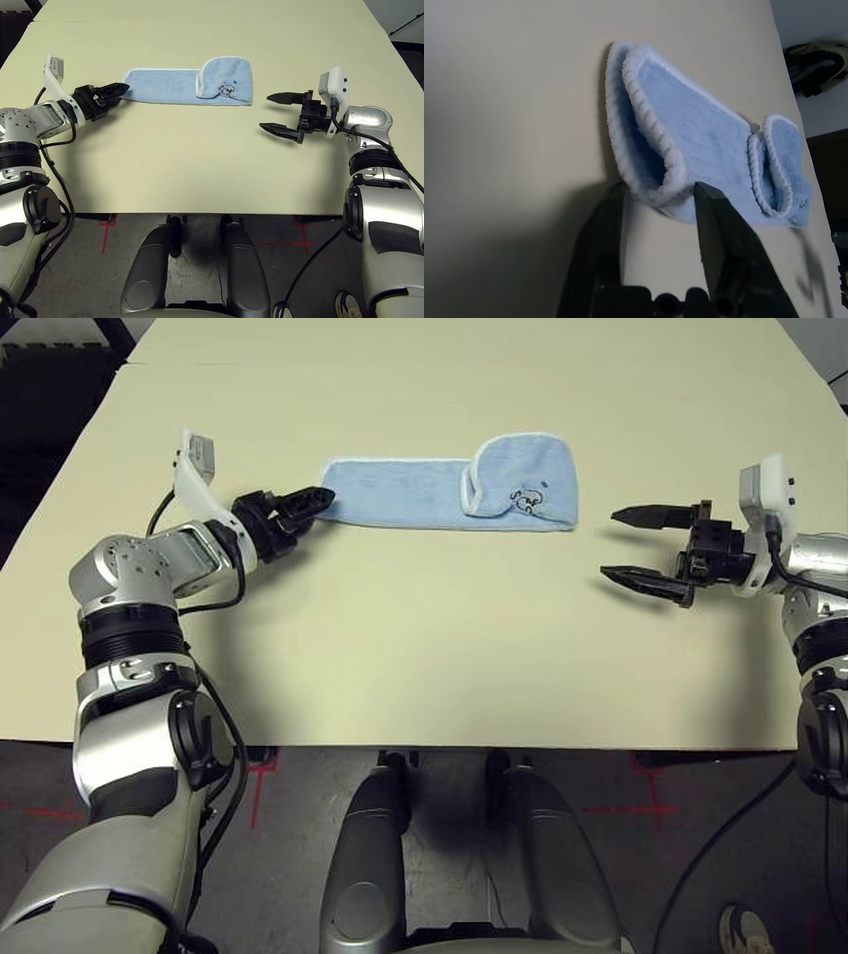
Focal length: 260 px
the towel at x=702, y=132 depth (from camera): 16.0 cm
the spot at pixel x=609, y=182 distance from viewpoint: 11.0 cm
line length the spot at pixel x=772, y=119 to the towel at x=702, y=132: 10.4 cm
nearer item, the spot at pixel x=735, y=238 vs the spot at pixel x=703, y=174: the spot at pixel x=735, y=238
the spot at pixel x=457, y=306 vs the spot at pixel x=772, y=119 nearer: the spot at pixel x=457, y=306
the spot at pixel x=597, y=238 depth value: 7.4 cm
